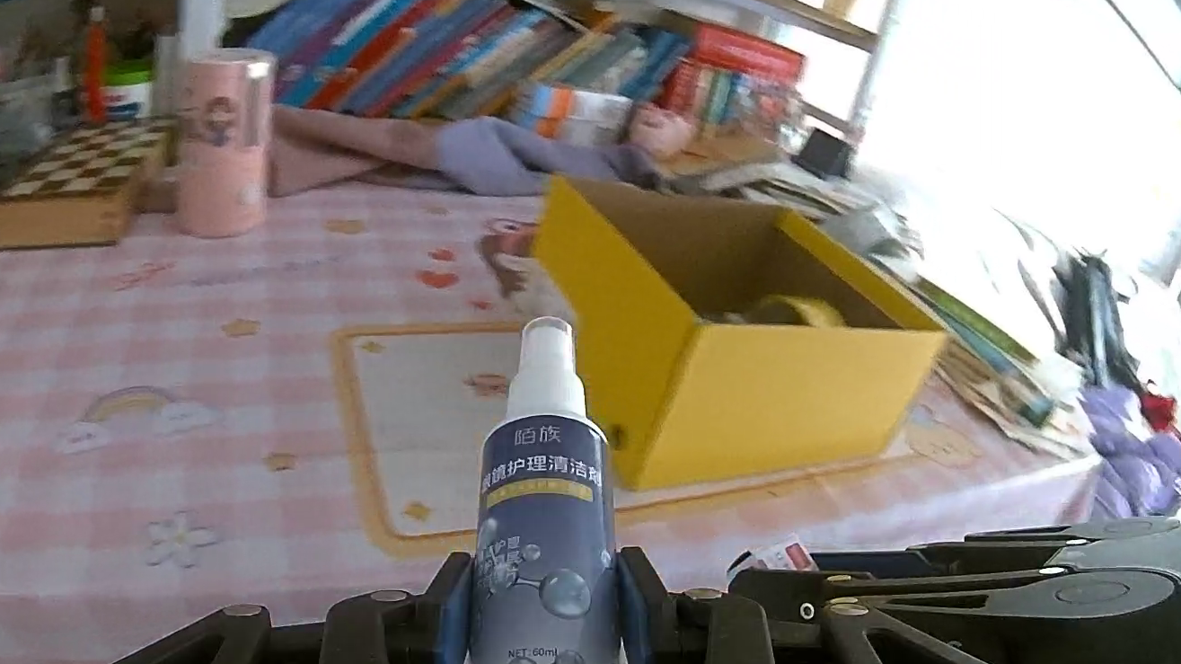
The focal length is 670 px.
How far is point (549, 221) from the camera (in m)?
0.496
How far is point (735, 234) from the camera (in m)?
0.583
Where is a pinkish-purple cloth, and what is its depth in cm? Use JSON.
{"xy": [442, 148], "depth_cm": 71.1}
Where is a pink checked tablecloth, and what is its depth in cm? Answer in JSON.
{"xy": [101, 413], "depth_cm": 34.8}
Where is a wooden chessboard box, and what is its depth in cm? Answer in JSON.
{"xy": [87, 184], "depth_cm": 48.6}
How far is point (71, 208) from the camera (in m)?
0.468
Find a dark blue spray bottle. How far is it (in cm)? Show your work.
Position in the image: (545, 530)
Edge pixels: (478, 519), (614, 527)
Size in pixels = √((614 - 478)² + (527 - 519)²) = 136 px
Real size ≈ 2.8 cm
Distance = focal length × real size / size in pixels = 670 × 2.8 / 136 = 13.8 cm
